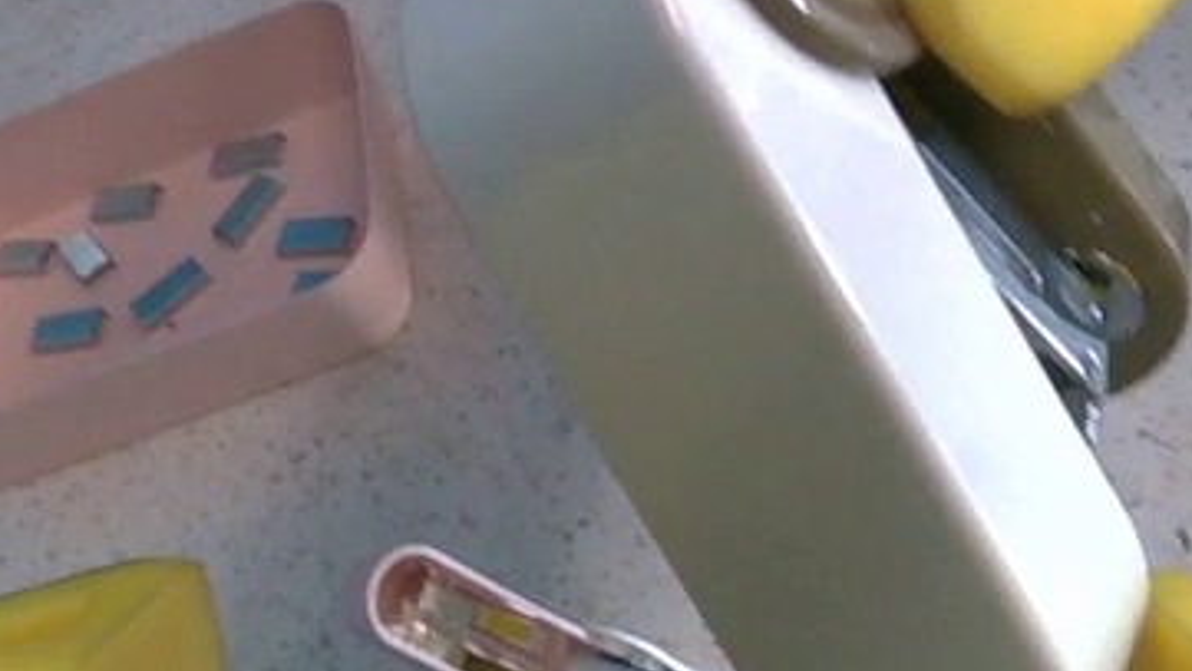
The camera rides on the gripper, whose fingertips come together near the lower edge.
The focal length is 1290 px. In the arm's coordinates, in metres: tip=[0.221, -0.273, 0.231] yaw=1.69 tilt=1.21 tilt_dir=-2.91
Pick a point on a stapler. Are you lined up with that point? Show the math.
Stapler: pixel (771, 371)
Where the gripper would land if it went straight down: below the picture
Gap right in the picture: about 0.015 m
Gap up in the picture: about 0.003 m
Picture right, in the arm's axes = (cos(yaw), sin(yaw)) = (cos(1.69), sin(1.69)) = (-0.119, 0.993)
Picture up, in the arm's axes = (-sin(yaw), cos(yaw)) = (-0.993, -0.119)
Move = gap right * picture right + gap up * picture up = 0.015 * (-0.119, 0.993) + 0.003 * (-0.993, -0.119) = (-0.005, 0.015) m
Goal = tip + move = (0.221, -0.273) + (-0.005, 0.015) = (0.216, -0.258) m
Length of the move = sqrt((-0.005)^2 + 0.015^2) = 0.016 m
Lined up (within 0.02 m)? 0.016 < 0.02, so yes
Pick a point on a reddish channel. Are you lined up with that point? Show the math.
Reddish channel: pixel (516, 646)
Where the gripper would land if it went straight down: below the picture
Gap right in the picture: about -0.088 m
Gap up in the picture: about 0.075 m
Picture right, in the arm's axes = (cos(yaw), sin(yaw)) = (cos(1.69), sin(1.69)) = (-0.119, 0.993)
Picture up, in the arm's axes = (-sin(yaw), cos(yaw)) = (-0.993, -0.119)
Move = gap right * picture right + gap up * picture up = -0.088 * (-0.119, 0.993) + 0.075 * (-0.993, -0.119) = (-0.064, -0.096) m
Goal = tip + move = (0.221, -0.273) + (-0.064, -0.096) = (0.157, -0.369) m
Length of the move = sqrt((-0.064)^2 + (-0.096)^2) = 0.115 m
Lined up (within 0.02 m)? 0.115 >= 0.02, so no
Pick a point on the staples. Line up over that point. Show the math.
Staples: pixel (173, 295)
Where the gripper would land if it went straight down: below the picture
Gap right in the picture: about -0.233 m
Gap up in the picture: about 0.216 m
Picture right, in the arm's axes = (cos(yaw), sin(yaw)) = (cos(1.69), sin(1.69)) = (-0.119, 0.993)
Picture up, in the arm's axes = (-sin(yaw), cos(yaw)) = (-0.993, -0.119)
Move = gap right * picture right + gap up * picture up = -0.233 * (-0.119, 0.993) + 0.216 * (-0.993, -0.119) = (-0.187, -0.257) m
Goal = tip + move = (0.221, -0.273) + (-0.187, -0.257) = (0.034, -0.530) m
Length of the move = sqrt((-0.187)^2 + (-0.257)^2) = 0.318 m
Already lined up (within 0.02 m)? 0.318 >= 0.02, so no
